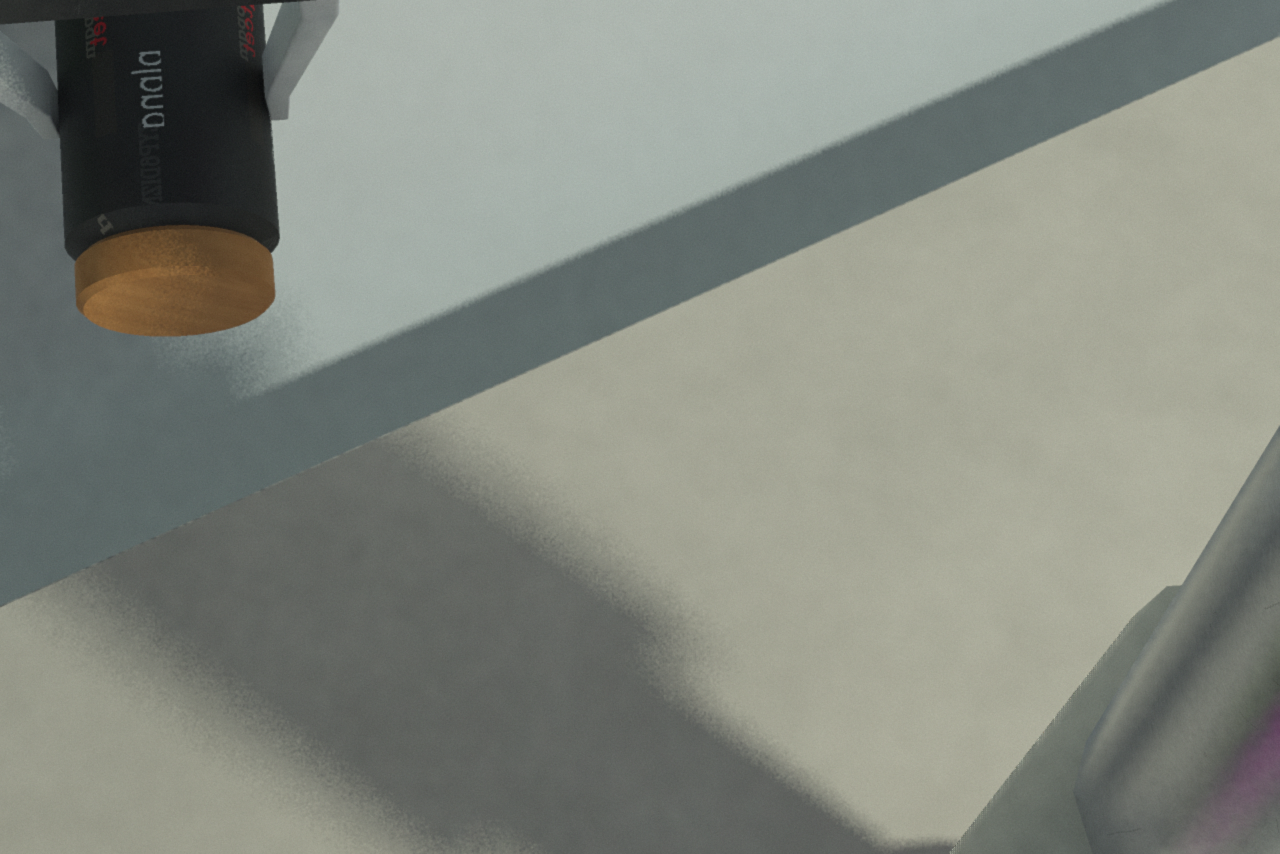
Range to the jar seen at column 168, row 169?
The photo places the jar seen at column 168, row 169 at a depth of 623 mm.
how much further back is the point at column 1149, row 410 compared to the point at column 1129, row 757
How much farther the point at column 1149, row 410 is than the point at column 1129, row 757 from the camera: 396 mm.
Depth-wise, the point at column 82, row 167 or the point at column 637, row 619: which comes first?
Depth-wise, of the point at column 82, row 167 and the point at column 637, row 619, the nearer is the point at column 82, row 167.
Let me know the depth of the point at column 389, row 818.
The range from the camera to the point at column 389, row 818 is 783 mm.
whether the point at column 222, row 202 is farther from the viewer than the point at column 176, row 635
no
